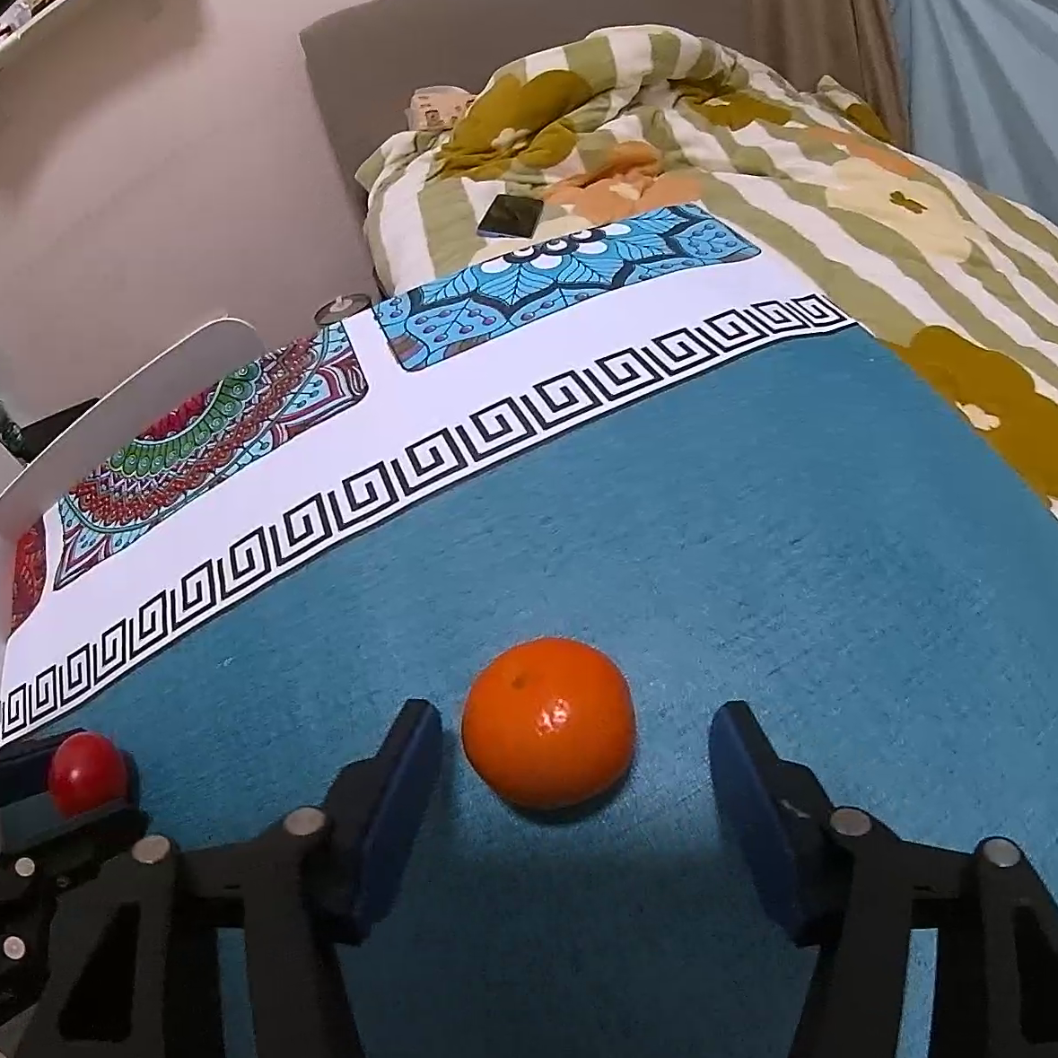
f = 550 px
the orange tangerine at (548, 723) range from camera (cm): 10.0
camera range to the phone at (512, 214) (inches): 25.6
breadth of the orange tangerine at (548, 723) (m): 0.036
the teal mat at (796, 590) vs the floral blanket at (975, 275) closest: teal mat
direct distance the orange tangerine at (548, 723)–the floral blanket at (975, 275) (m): 0.808
